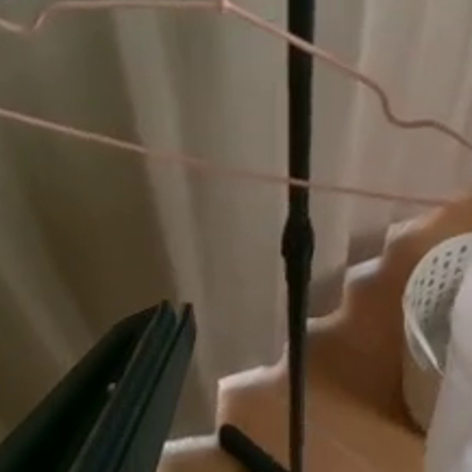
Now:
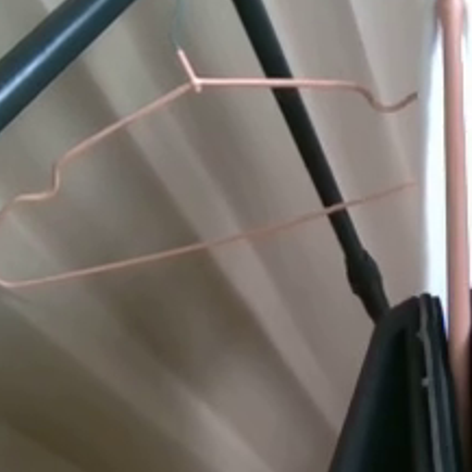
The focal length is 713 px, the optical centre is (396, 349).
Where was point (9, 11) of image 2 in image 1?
out of view
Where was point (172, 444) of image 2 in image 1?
[36, 341]
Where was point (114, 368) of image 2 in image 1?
[4, 246]
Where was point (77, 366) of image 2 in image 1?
out of view
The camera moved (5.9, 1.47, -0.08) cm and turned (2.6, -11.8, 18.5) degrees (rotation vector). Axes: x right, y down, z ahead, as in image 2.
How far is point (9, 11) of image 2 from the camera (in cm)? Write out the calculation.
In image 1: out of view, so can't triangulate
Depth by eye ≈ 53.7 cm
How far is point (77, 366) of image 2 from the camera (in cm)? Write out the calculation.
In image 1: out of view, so can't triangulate
Depth by eye ≈ 71.7 cm
